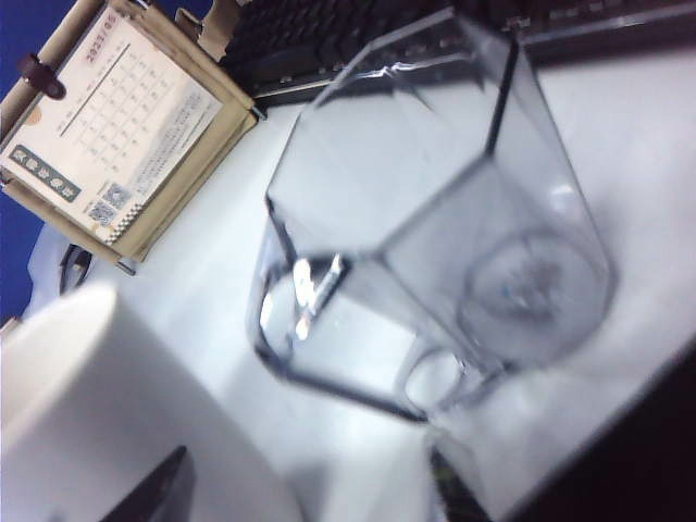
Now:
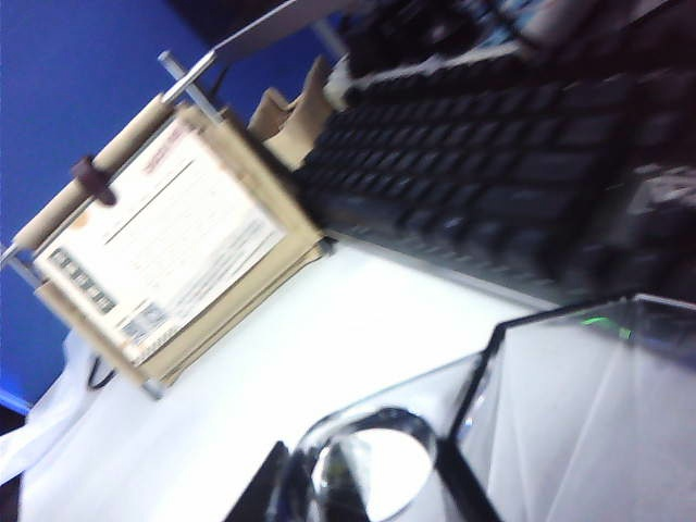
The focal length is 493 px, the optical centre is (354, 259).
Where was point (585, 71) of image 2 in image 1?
out of view
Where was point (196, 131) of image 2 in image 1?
[127, 17]
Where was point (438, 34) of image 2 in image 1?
out of view
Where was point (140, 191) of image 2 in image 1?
[86, 80]
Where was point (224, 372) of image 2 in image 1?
[190, 230]
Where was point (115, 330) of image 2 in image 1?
[84, 214]
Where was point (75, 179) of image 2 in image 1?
[23, 76]
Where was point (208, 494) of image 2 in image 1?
[197, 304]
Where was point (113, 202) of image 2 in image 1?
[62, 94]
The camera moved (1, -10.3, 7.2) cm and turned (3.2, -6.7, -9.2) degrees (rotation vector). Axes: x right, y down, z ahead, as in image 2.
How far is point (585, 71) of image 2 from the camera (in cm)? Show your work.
Same point in image 1: out of view, so can't triangulate
Depth by eye ≈ 24.1 cm
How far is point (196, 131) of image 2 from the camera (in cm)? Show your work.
Same point in image 1: (127, 17)
Lens distortion: small
Without the rotation = (127, 17) rotated by (-3.2, 6.7, 9.2) degrees = (234, 33)
Disparity in y = 33 - 131 = -98 px
Pixels from centre = 33 - 259 = -226 px
Depth = (focal length · move down - pixels from centre · move ahead) / disparity = (493 · (-10.3) - (-226) · 7.2) / (-98) = (-5077.9 - (-1627.2)) / (-98) = -3450.7 / (-98) = 35.2 cm
